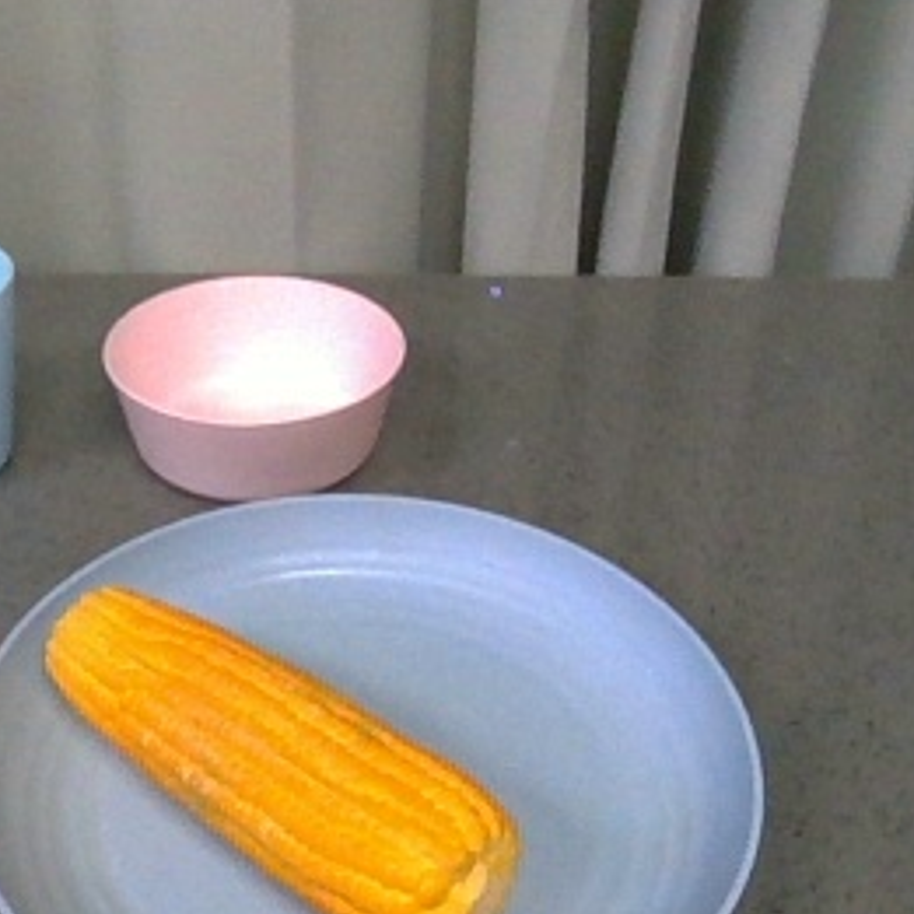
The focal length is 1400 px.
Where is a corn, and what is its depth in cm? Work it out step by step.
Location: (376, 831)
Edges: (231, 837), (330, 688)
Size in the image = √((330 - 231)² + (837 - 688)²) = 179 px
True size ≈ 4.8 cm
Distance = focal length · true size / size in the image = 1400 · 4.8 / 179 = 37.5 cm
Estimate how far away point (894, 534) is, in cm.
53.4
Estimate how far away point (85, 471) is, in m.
0.58
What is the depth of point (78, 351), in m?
0.67
